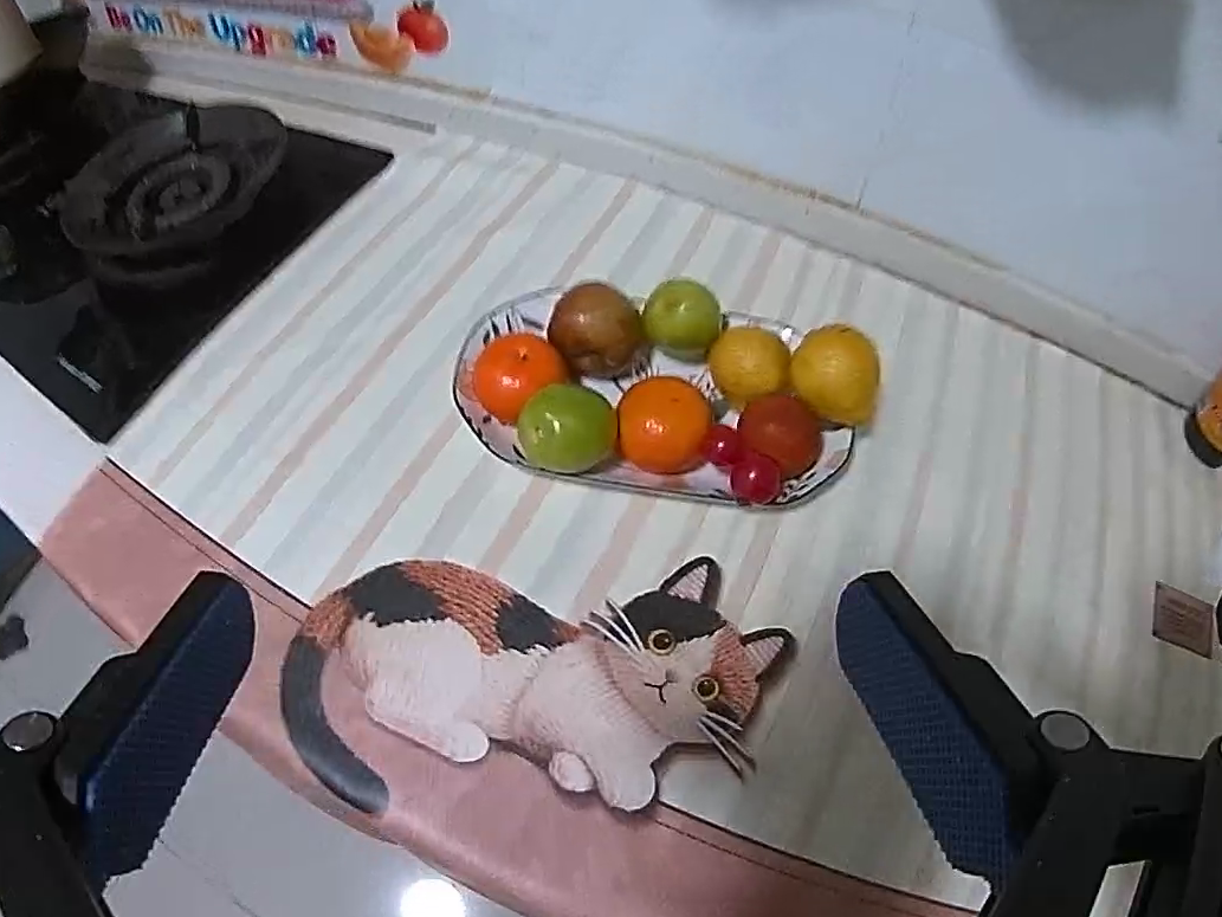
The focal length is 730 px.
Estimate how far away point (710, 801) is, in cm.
34.1
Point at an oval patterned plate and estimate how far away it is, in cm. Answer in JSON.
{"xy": [821, 480], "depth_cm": 43.5}
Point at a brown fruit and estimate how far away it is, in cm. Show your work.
Location: (596, 329)
Edge pixels: (563, 357), (634, 302)
Span in pixels = √((634 - 563)² + (357 - 302)²) = 90 px
Physical span ≈ 6.0 cm
Depth = focal length × physical span / span in pixels = 730 × 6.0 / 90 = 48.7 cm
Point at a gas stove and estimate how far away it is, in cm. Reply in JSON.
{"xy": [147, 238], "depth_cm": 60.4}
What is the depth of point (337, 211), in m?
0.65
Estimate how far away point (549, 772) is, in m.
0.36
